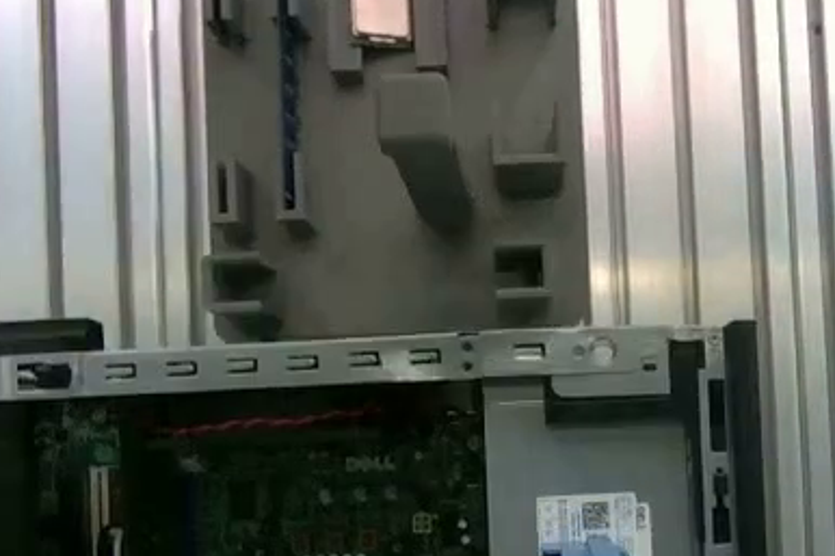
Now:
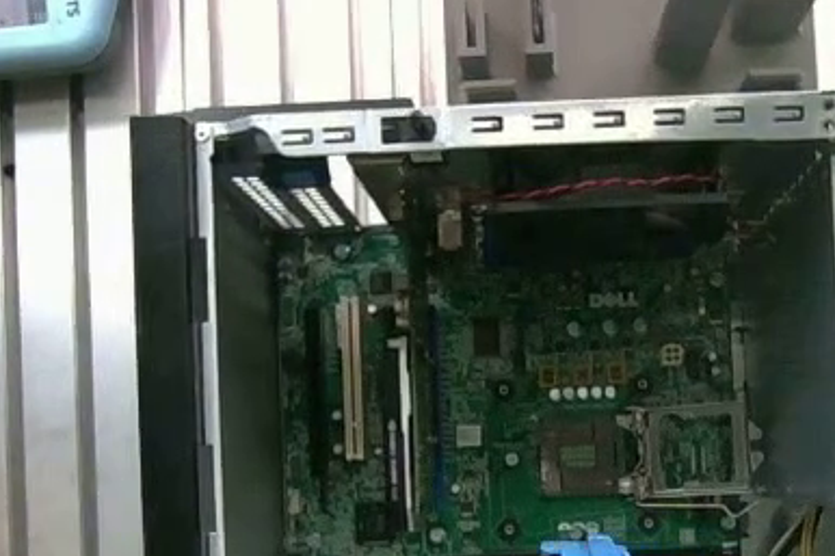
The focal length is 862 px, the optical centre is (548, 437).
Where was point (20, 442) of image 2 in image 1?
out of view
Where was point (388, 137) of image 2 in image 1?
[24, 384]
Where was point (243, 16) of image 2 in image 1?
[12, 172]
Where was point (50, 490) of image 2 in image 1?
out of view
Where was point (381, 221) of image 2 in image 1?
hidden
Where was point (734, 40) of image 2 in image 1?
[499, 195]
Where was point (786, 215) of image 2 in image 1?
hidden
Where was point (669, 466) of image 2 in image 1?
out of view
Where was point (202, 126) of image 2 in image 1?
out of view
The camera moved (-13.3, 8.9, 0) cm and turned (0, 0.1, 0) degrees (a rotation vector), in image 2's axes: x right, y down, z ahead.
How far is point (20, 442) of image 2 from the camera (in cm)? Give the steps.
Same point in image 1: out of view, so can't triangulate
Depth by eye ≈ 47.9 cm
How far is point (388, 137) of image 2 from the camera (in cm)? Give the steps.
Same point in image 1: (24, 384)
Lens distortion: small
With the camera's turn undone = (24, 384) rotated by (0, -0.1, 0) degrees = (22, 384)
Shift in x = 22 - 388 = -366 px
Pixels from centre = 22 - 548 = -526 px
Depth = (focal length × move right - pixels from centre × move ahead) / shift = (862 × (-13.3) - (-526) × 0) / (-366) = (-11464.6 - 0) / (-366) = -11464.6 / (-366) = 31.3 cm
